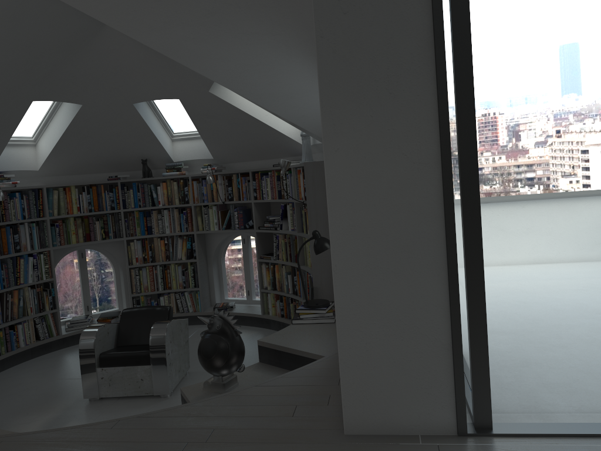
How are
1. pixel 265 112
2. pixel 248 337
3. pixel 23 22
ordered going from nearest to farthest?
pixel 23 22, pixel 265 112, pixel 248 337

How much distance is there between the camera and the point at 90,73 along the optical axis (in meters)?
5.54

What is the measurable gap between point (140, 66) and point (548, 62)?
14.9m

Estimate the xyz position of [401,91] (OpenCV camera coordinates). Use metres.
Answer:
(0.45, -0.52, 2.32)

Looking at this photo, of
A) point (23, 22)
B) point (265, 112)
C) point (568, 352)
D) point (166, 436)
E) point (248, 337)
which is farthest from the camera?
point (248, 337)

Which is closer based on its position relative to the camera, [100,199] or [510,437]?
[510,437]

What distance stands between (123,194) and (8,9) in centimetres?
320

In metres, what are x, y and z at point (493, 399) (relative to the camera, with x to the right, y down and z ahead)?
(1.01, 0.99, 2.72)

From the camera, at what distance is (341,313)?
2.44 metres

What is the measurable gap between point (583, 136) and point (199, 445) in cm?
1689

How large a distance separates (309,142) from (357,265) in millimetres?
3370

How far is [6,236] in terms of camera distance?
19.8ft

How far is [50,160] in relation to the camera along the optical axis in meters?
6.48

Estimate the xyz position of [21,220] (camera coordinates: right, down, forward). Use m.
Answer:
(-3.30, 0.13, 6.15)

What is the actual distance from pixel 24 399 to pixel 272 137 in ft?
12.3

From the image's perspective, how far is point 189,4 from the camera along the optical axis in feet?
9.58

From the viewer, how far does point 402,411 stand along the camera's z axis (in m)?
2.43

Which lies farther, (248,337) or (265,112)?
(248,337)

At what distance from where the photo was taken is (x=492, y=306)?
14.6ft

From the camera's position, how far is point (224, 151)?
690 cm

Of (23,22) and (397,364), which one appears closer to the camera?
(397,364)

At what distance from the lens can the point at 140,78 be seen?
5765 mm

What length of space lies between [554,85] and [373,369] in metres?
16.7
